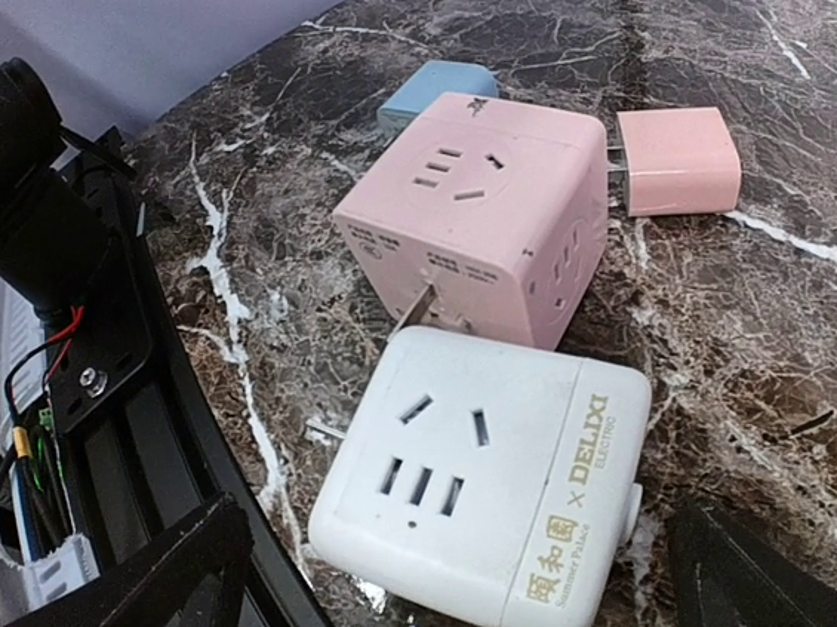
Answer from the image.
Operator: Which of the pink cube adapter @ (683, 160) or the blue charger would a right-to-left scan of the image pass over second?
Robot: The blue charger.
Operator: Would a robot that believes the pink cube adapter @ (683, 160) is further left than the white cube plug adapter @ (482, 494) in this view be mistaken?
Robot: Yes.
Operator: If a background remover erased everything farther away than the nearer of the white cube plug adapter @ (482, 494) and the blue charger, would the white cube plug adapter @ (482, 494) survive?
Robot: Yes.
Operator: Compared with the white cube plug adapter @ (482, 494), does the blue charger have more room between it and the photo's top edge?
Robot: No.
Operator: In a y-up frame laid over the photo, is the y component of the offset vector from the pink cube adapter @ (683, 160) toward the white cube plug adapter @ (482, 494) negative or positive?
Robot: Negative.
Operator: A robot reported the blue charger as the less distant object compared with the white cube plug adapter @ (482, 494). Was that report accurate?
Robot: No.
